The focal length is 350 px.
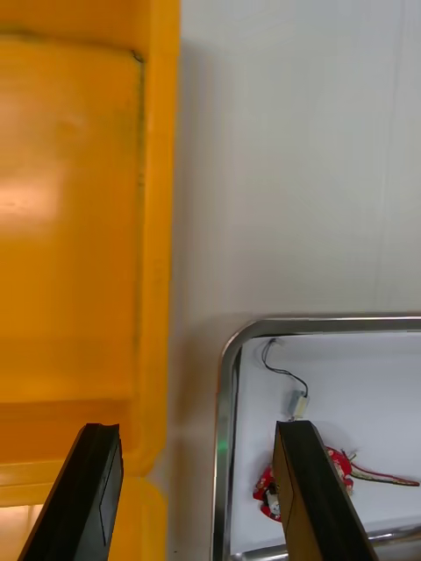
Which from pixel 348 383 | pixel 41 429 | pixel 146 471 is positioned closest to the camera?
pixel 146 471

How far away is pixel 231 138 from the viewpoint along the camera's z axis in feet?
0.89

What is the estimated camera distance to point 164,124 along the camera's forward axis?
0.19m

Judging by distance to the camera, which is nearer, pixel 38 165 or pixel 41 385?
pixel 38 165

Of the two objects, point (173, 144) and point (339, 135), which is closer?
point (173, 144)

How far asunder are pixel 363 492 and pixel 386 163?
1.033ft

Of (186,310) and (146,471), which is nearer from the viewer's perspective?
(146,471)

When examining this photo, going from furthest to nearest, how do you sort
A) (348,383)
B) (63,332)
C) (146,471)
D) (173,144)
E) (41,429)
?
(348,383) → (63,332) → (41,429) → (146,471) → (173,144)

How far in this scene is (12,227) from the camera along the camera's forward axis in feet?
0.82

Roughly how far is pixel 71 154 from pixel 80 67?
0.202ft

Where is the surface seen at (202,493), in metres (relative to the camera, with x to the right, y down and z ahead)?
(0.000, 0.200, 0.308)

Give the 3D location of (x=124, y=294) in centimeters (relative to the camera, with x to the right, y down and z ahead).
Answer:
(-6.0, 1.7, 27.0)

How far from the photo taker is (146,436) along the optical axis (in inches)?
8.58

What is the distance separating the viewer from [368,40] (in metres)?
0.28

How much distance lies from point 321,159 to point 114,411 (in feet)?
0.86

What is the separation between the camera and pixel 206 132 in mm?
266

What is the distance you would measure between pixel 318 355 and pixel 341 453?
104 mm

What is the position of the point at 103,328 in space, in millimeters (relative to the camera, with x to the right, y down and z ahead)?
(-78, 44, 271)

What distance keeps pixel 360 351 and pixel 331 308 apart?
5.3 cm

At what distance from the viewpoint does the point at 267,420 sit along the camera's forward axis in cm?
30.6

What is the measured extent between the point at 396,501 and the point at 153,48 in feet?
1.48

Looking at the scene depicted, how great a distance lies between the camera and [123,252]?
0.27m

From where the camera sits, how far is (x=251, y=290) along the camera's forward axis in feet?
0.95
